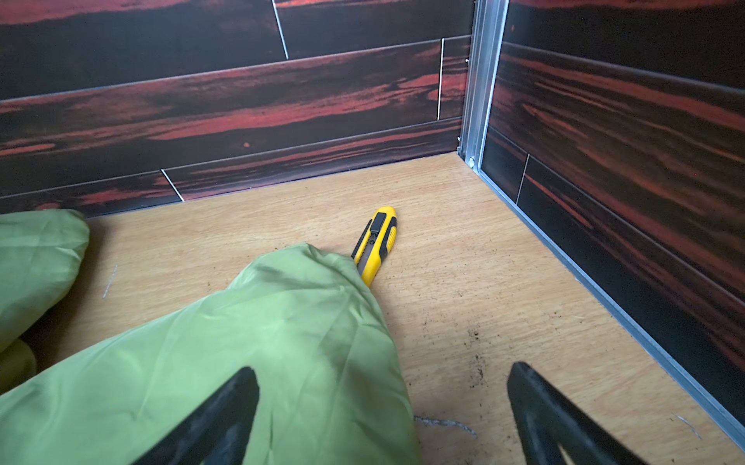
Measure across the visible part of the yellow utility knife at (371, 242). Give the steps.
True span ~ 3.5 cm
Edge pixels: (361, 236), (389, 252)
Span in pixels = sqrt((389 - 361)**2 + (252 - 236)**2) = 32 px
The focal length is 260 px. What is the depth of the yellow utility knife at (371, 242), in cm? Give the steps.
Distance = focal length * true span / span in pixels = 260 * 3.5 / 32 = 28.4 cm
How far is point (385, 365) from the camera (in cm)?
16.2
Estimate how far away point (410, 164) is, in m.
0.431
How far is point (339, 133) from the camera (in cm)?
42.5
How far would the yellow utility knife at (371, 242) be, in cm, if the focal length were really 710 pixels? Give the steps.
Distance = focal length * true span / span in pixels = 710 * 3.5 / 32 = 77.7 cm
